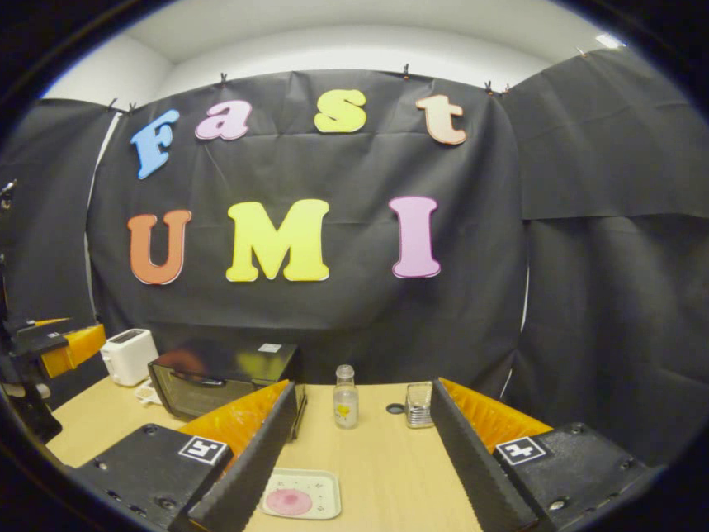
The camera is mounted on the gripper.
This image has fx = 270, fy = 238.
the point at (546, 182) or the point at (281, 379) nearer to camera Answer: the point at (281, 379)
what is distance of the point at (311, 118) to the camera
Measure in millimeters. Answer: approx. 866 mm
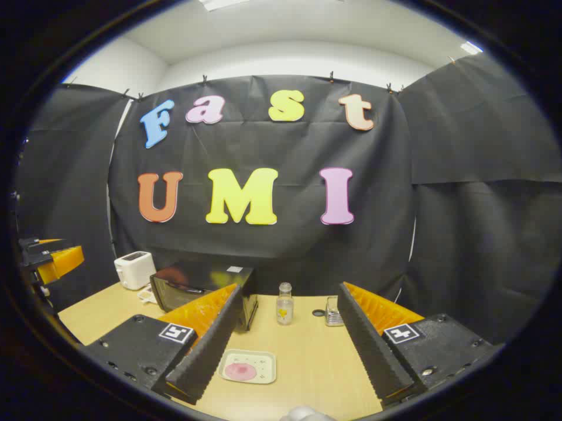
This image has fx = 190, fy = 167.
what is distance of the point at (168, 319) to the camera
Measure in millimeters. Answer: approx. 76 mm
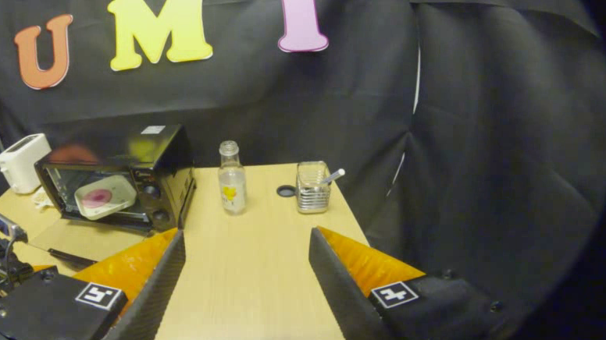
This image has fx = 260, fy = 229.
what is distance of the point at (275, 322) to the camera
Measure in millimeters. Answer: approx. 325 mm
